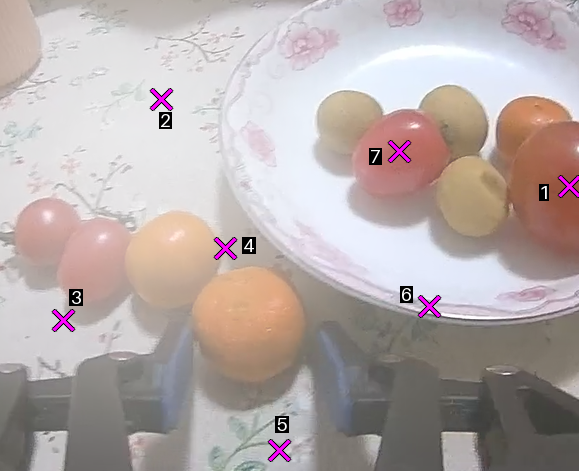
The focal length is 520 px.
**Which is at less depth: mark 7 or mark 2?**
mark 7

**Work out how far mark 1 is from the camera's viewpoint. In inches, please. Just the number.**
5.8

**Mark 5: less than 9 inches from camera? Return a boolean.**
True

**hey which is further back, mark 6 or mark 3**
mark 3

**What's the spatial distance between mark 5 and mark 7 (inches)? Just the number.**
4.3

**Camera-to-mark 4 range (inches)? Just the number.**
8.0

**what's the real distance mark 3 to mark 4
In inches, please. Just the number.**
2.8

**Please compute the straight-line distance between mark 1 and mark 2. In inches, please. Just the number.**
8.0

